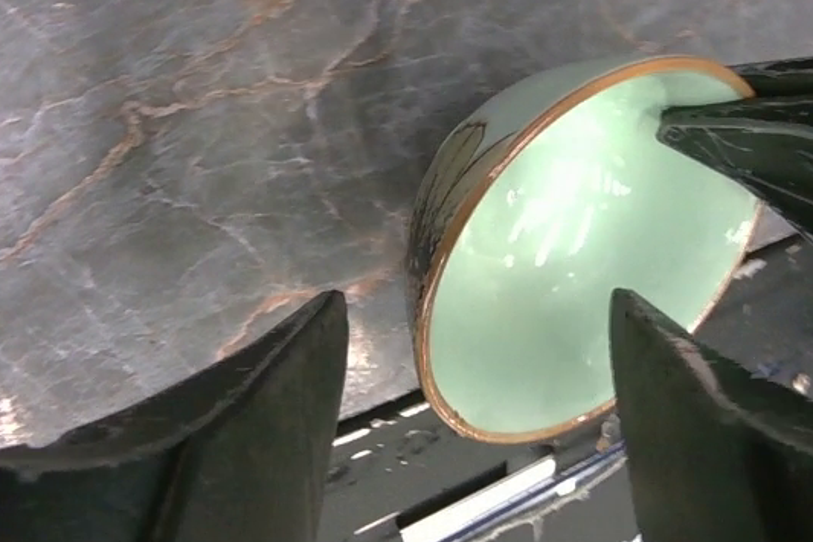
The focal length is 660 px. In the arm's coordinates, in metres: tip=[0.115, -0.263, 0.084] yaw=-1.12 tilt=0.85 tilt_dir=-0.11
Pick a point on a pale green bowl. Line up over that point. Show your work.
Pale green bowl: pixel (566, 211)
Going straight down, the gripper lands at: (357, 245)
Error right in the image: about 0.059 m
Error up in the image: about 0.010 m
Image right, in the arm's axes = (cos(yaw), sin(yaw)) = (cos(-1.12), sin(-1.12)) = (0.436, -0.900)
Image up, in the arm's axes = (-sin(yaw), cos(yaw)) = (0.900, 0.436)
Move = error right * image right + error up * image up = 0.059 * (0.436, -0.900) + 0.010 * (0.900, 0.436) = (0.035, -0.049) m
New position = tip + move = (0.115, -0.263) + (0.035, -0.049) = (0.150, -0.312) m
Length of the move = sqrt(0.035^2 + (-0.049)^2) = 0.060 m
Lined up before the move (within 0.02 m)? 0.060 >= 0.02, so no
